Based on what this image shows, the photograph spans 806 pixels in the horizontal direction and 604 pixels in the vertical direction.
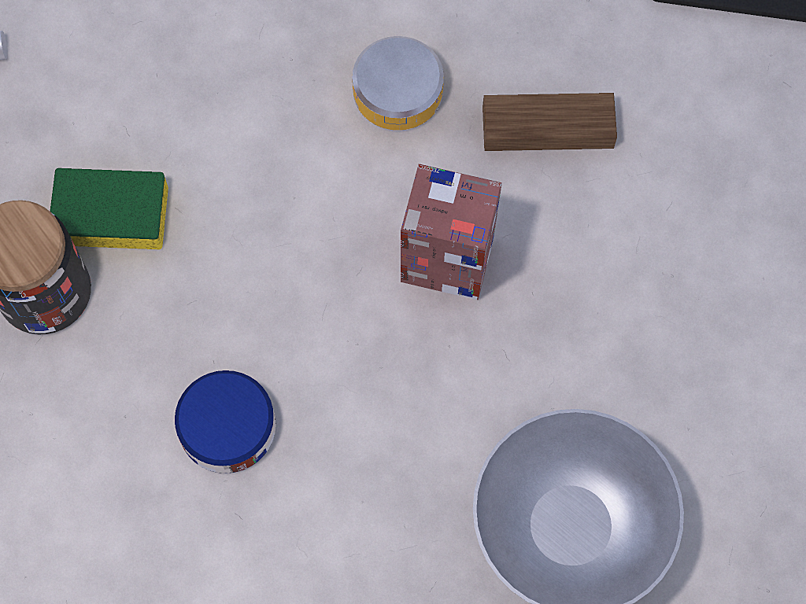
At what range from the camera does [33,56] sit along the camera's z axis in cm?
152.8

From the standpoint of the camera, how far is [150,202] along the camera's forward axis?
144.3 centimetres

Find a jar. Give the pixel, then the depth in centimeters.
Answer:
(39, 270), 132.5 centimeters

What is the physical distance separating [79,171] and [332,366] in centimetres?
29.2

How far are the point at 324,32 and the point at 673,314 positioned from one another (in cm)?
42.9

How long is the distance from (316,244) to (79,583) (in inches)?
14.42

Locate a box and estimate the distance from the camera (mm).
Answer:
(449, 231), 1332 mm

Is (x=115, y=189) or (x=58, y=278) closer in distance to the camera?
(x=58, y=278)

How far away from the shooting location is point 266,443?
54.10 inches

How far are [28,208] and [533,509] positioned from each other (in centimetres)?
49.8

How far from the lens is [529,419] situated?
1.34 m

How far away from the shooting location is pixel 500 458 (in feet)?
4.44

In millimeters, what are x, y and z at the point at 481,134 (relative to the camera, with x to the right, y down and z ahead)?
(73, -158, 1502)

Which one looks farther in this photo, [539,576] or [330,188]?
[330,188]

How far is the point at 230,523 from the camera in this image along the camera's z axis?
1376mm

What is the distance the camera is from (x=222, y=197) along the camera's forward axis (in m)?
1.48

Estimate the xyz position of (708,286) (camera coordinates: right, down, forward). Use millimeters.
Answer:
(276, -14, 1451)

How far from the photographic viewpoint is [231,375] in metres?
1.38
